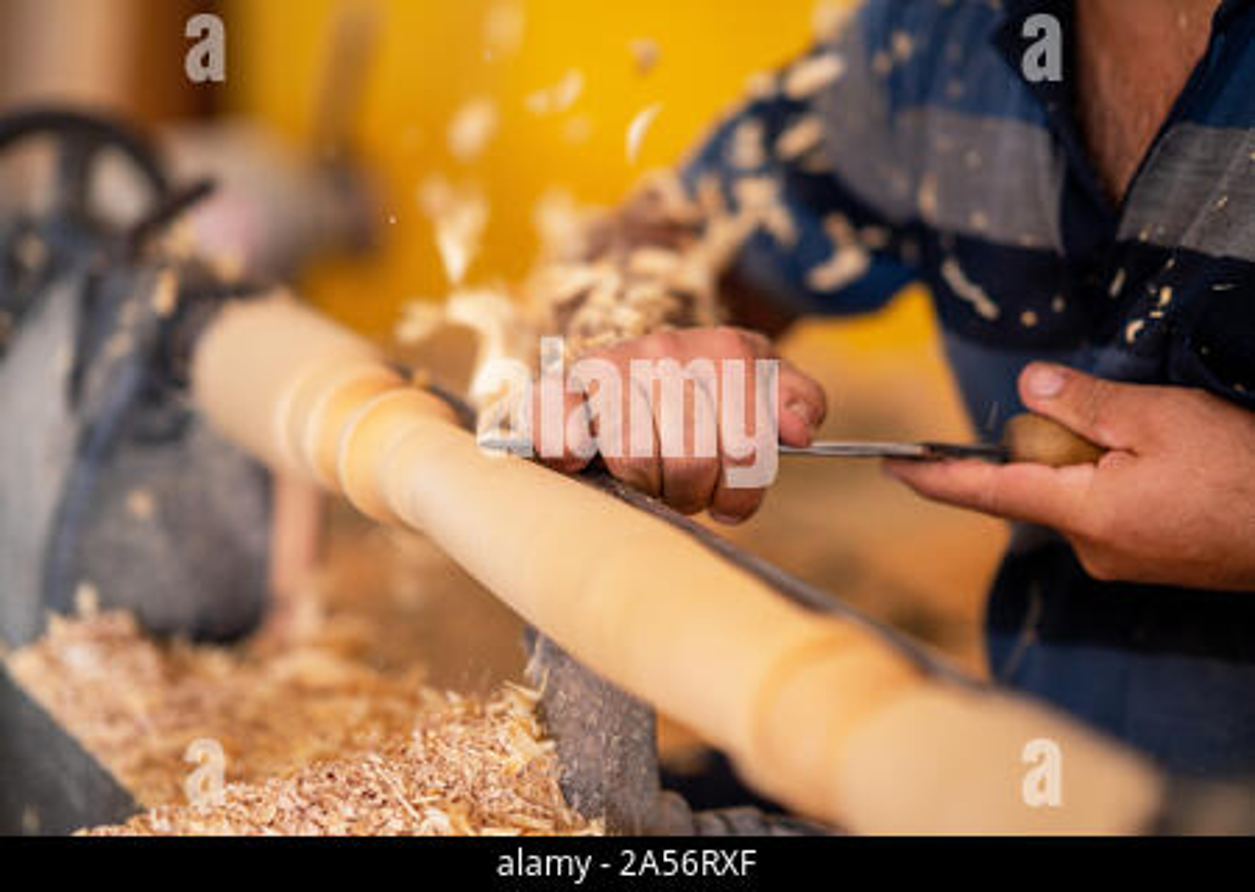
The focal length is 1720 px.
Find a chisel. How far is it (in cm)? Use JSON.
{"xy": [1010, 447], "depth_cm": 94.3}
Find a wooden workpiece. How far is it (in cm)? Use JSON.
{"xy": [662, 606], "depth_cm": 73.7}
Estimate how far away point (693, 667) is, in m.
0.720
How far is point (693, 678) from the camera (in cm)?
72.1
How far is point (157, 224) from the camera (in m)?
1.304
